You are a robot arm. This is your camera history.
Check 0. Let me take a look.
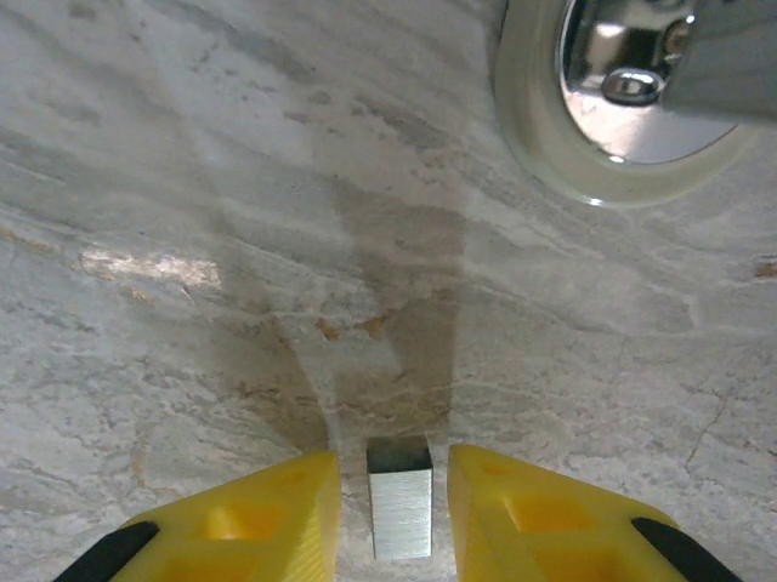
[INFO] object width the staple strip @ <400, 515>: 13 millimetres
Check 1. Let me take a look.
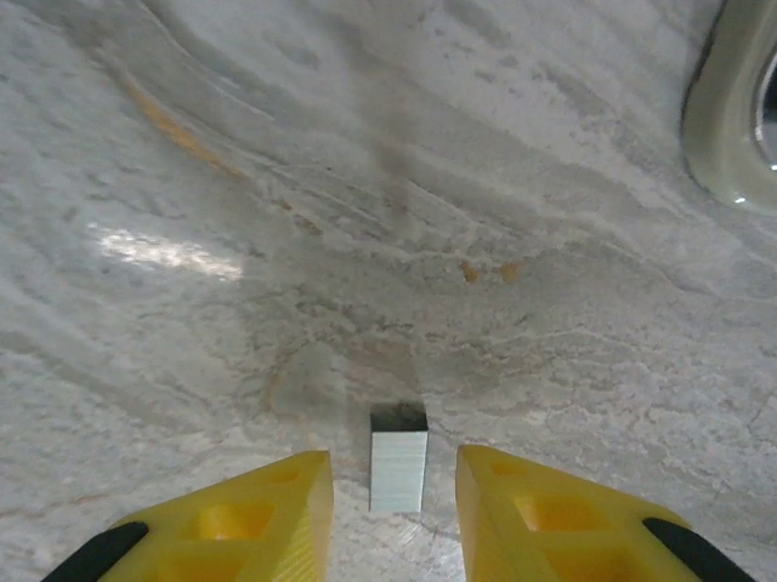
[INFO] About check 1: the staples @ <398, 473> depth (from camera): 113 millimetres
